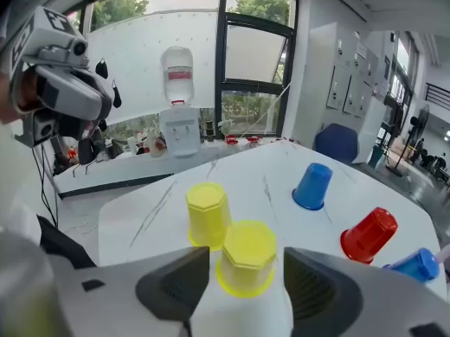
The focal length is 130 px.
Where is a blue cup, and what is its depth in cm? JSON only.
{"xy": [308, 194], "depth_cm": 23.6}
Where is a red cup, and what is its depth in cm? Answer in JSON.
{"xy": [358, 247], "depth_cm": 14.9}
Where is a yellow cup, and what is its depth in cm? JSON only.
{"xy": [207, 199], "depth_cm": 14.2}
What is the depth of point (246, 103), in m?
1.562
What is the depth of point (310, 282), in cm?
5.7
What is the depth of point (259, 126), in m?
1.830
